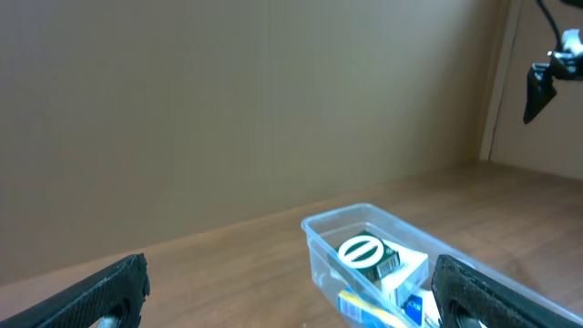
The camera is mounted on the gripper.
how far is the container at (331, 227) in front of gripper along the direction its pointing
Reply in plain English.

The forward distance from the fingertips along the tool axis to the container is 30.5 cm.

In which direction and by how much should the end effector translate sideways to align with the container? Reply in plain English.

Seen from the wrist camera, the container is offset from the fingertips by 6.1 cm to the right.

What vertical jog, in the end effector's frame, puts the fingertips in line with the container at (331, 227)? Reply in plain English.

The up/down move of the end effector in its own frame that lines it up with the container at (331, 227) is 22.1 cm down.

